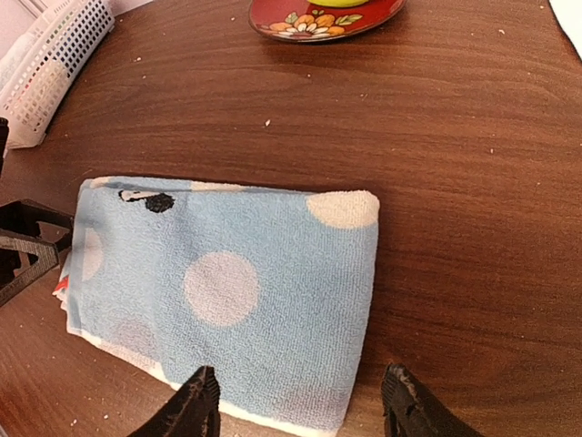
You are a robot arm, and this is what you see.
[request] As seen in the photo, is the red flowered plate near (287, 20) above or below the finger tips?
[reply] above
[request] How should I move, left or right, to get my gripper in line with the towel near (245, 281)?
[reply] left
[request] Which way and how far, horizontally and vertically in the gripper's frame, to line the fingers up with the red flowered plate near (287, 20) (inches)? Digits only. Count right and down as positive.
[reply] -0.4, -6.2
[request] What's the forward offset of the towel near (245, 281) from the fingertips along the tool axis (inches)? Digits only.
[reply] 3.0
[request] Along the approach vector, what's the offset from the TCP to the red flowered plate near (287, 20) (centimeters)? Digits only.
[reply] 24.6
